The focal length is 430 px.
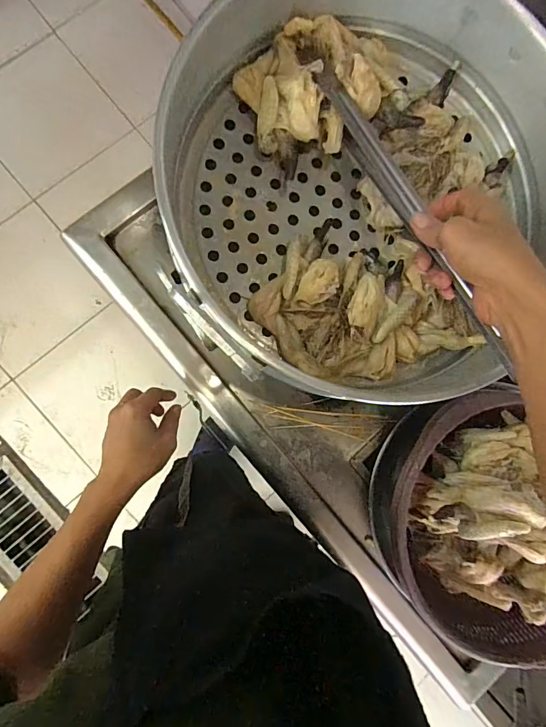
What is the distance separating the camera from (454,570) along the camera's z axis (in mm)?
563

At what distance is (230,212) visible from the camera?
1.543ft

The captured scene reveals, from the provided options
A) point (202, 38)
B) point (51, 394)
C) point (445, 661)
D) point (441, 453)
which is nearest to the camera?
point (202, 38)

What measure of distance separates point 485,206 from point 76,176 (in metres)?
1.41

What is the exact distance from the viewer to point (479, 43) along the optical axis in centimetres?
45.3

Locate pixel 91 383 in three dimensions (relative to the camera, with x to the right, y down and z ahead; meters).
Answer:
(-0.568, 0.063, 1.330)

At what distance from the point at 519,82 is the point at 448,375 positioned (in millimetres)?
319

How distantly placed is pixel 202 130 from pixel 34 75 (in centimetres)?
149.9

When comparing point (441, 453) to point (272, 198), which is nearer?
point (272, 198)

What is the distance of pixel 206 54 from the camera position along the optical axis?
1.309 ft

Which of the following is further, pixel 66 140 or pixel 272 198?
pixel 66 140

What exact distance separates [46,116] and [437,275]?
5.785 ft

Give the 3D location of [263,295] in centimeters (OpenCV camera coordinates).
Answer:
(-1.0, -7.1, 44.5)

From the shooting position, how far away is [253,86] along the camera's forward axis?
44.7cm

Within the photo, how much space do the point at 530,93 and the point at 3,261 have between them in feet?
4.68

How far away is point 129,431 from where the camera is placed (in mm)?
459

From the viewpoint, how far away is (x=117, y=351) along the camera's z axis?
1347 millimetres

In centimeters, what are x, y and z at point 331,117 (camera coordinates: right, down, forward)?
(6.1, -25.6, 44.2)

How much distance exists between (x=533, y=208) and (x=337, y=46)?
0.28 m

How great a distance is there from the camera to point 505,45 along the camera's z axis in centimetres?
43.9

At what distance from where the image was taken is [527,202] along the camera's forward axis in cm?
49.7

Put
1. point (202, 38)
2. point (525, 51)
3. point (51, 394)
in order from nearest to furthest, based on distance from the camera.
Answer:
1. point (202, 38)
2. point (525, 51)
3. point (51, 394)

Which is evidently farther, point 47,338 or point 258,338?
point 47,338
